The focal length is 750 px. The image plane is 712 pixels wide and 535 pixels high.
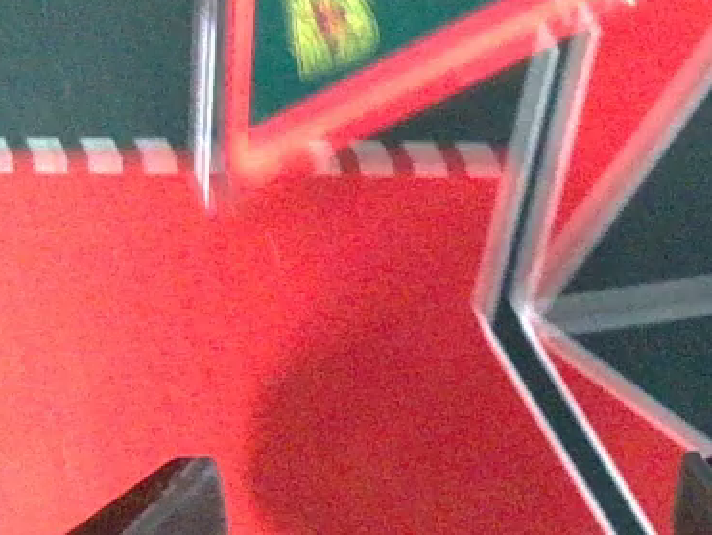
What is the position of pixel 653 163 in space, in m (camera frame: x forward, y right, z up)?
(0.104, 0.043, 0.015)

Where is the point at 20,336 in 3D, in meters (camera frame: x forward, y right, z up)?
(0.112, -0.047, -0.010)

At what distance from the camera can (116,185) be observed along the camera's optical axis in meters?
0.110

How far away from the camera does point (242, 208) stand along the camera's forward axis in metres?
0.108

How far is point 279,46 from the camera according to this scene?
0.103m

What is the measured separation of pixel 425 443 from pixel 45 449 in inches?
2.14

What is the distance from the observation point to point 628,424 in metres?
0.106

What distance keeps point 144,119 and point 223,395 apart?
41 millimetres

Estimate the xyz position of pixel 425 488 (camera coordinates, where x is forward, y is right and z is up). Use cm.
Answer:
(10.9, 1.0, -3.2)

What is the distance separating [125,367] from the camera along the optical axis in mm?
111

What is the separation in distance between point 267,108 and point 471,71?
2.9cm

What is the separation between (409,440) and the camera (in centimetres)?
10.9

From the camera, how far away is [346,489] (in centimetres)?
11.0

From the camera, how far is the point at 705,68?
102 millimetres

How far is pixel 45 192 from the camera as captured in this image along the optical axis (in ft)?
0.362

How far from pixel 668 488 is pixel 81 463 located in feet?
0.279

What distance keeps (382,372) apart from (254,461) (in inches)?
0.88
